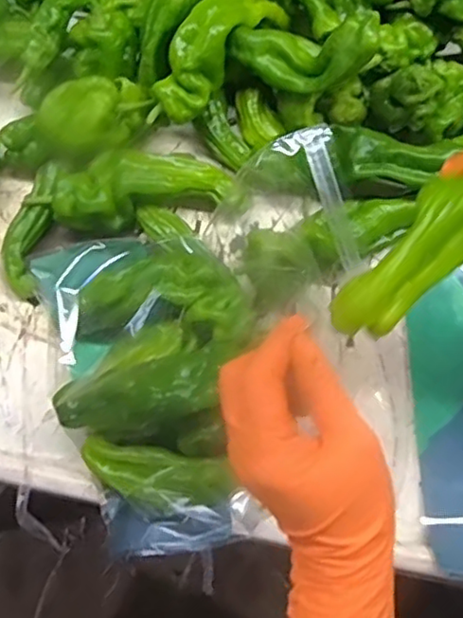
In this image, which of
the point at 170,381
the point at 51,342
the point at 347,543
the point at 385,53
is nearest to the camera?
the point at 347,543

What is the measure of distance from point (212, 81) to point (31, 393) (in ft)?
0.983

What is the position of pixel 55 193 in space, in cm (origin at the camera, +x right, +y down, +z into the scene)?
(-14.9, -9.8, 52.1)

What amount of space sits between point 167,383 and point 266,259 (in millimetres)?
121

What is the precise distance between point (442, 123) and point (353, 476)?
33.5cm

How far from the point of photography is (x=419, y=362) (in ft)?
1.735

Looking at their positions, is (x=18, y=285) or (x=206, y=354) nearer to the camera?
(x=206, y=354)

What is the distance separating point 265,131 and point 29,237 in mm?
222

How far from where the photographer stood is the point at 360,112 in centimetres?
52.0

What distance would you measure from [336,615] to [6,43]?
50.5 cm

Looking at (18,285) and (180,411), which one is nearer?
(180,411)

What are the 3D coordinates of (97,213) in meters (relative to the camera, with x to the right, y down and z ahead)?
(-0.113, -0.080, 0.519)

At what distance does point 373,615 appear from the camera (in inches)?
12.76

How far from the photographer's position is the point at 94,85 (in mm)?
490

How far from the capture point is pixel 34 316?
0.539 meters

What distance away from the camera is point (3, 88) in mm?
579

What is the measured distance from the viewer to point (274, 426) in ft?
0.997

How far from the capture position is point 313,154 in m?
0.375

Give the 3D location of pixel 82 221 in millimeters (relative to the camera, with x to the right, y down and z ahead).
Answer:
(-126, -75, 524)

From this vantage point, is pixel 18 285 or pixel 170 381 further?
pixel 18 285

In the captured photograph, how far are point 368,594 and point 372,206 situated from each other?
0.971 ft

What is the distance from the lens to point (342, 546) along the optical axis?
317 mm

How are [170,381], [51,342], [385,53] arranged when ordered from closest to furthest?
[170,381]
[385,53]
[51,342]
